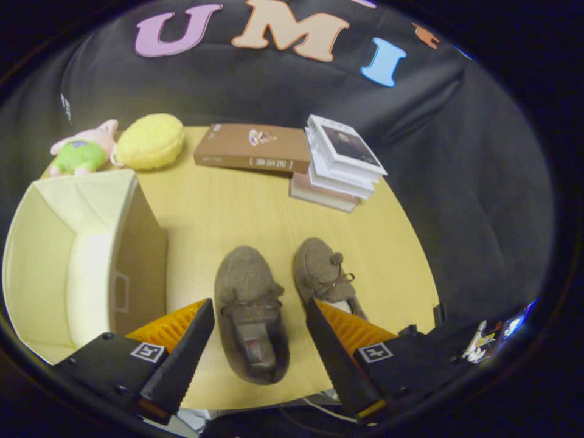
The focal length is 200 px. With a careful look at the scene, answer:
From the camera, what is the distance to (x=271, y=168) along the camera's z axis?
436 millimetres

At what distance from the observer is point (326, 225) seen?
43.1 centimetres

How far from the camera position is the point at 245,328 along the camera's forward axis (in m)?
0.178

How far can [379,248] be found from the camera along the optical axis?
0.442 meters

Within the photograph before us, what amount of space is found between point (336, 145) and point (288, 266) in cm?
35.1

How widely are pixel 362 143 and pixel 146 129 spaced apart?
57.5 cm

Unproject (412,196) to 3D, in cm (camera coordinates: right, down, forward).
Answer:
(64.0, -13.9, 91.6)

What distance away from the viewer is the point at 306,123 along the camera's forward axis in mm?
735

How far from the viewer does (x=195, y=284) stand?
257 millimetres

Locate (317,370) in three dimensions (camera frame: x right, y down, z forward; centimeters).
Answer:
(5.3, 28.1, 23.1)

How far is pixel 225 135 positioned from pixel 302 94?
0.405 meters

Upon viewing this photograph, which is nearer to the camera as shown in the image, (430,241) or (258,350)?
(258,350)

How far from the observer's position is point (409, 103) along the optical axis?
628mm

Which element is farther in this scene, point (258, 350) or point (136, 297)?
point (258, 350)

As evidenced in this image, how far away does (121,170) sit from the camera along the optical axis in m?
0.147

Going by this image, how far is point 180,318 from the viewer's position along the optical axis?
0.099 m

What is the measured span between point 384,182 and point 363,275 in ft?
1.432

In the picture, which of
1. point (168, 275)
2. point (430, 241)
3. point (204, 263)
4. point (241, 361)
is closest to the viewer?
point (241, 361)

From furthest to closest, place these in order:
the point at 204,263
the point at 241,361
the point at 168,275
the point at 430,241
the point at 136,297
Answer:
the point at 430,241 → the point at 204,263 → the point at 168,275 → the point at 241,361 → the point at 136,297

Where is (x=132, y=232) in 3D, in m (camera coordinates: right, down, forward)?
(-0.152, 0.014, 0.147)

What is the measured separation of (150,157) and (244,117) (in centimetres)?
49.2

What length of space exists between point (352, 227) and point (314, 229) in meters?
0.103

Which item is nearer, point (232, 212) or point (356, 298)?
point (356, 298)
